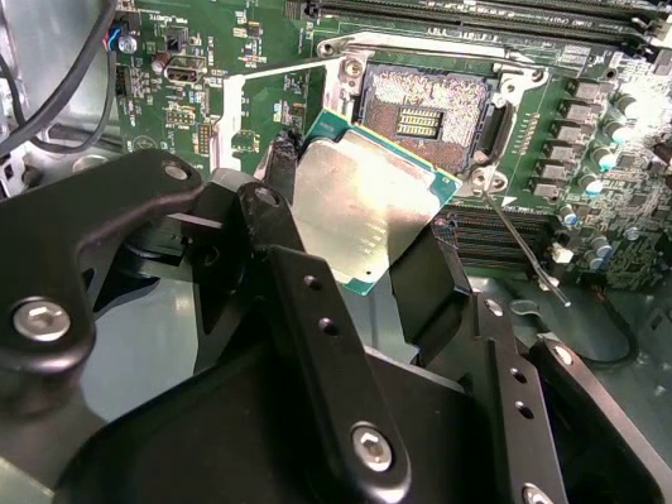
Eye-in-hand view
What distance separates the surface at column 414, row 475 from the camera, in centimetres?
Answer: Depth: 7.3 centimetres.
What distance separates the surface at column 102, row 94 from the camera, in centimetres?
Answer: Depth: 24.0 centimetres.
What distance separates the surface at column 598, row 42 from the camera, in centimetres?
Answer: Depth: 21.0 centimetres.
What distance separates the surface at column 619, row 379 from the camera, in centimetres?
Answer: Depth: 25.3 centimetres.
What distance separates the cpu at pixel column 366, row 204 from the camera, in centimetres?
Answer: Depth: 14.1 centimetres.
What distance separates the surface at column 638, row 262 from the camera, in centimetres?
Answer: Depth: 28.7 centimetres.
